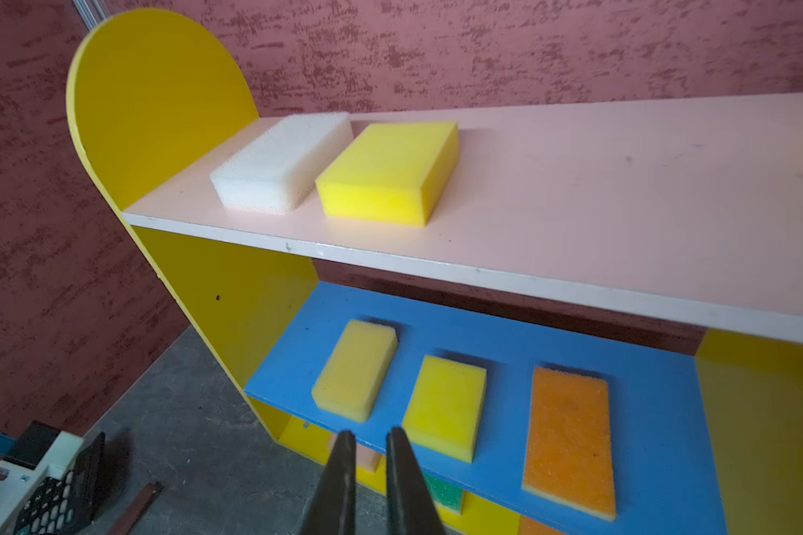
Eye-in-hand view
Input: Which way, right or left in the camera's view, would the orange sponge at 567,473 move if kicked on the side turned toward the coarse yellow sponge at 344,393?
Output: right
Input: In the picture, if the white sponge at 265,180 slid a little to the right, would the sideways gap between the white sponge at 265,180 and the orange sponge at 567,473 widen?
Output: no
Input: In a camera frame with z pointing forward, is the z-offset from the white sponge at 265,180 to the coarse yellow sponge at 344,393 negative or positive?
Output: positive
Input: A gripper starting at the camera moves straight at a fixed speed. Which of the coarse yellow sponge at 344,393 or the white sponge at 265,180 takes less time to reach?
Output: the white sponge
